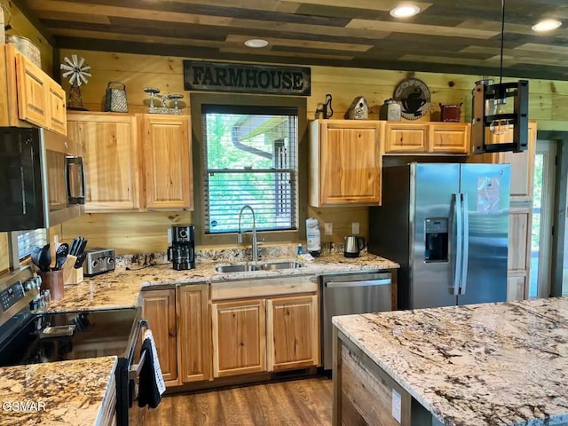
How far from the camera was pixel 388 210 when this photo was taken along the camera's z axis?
11.7ft

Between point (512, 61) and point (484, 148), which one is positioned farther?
point (512, 61)

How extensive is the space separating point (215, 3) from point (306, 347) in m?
2.53

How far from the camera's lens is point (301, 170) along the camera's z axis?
3.73 m

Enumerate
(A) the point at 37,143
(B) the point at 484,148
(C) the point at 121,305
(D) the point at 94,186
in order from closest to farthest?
(A) the point at 37,143 < (B) the point at 484,148 < (C) the point at 121,305 < (D) the point at 94,186

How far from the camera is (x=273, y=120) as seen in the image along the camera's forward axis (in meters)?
3.71

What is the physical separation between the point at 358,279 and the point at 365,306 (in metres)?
0.23

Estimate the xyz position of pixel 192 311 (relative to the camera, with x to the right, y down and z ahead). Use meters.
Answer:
(-0.67, 0.73, 3.01)

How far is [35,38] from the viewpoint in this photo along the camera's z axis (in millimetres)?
2734

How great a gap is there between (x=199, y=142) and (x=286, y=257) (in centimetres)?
126

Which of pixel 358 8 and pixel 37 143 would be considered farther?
pixel 358 8

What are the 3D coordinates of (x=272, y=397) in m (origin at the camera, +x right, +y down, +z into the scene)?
(-0.08, 1.37, 3.05)

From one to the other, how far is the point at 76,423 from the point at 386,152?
3.07 metres

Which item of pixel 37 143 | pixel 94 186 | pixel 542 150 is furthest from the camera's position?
pixel 542 150

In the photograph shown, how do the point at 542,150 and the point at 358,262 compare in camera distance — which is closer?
the point at 358,262

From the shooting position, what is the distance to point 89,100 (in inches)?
128

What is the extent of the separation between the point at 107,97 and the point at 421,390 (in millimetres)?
2938

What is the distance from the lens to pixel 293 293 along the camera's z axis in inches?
126

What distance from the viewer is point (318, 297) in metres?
3.25

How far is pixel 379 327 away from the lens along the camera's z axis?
6.15 ft

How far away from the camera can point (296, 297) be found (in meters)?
3.20

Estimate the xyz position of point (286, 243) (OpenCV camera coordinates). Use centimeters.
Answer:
(2, 28, 375)

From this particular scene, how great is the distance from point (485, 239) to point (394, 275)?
0.80 metres
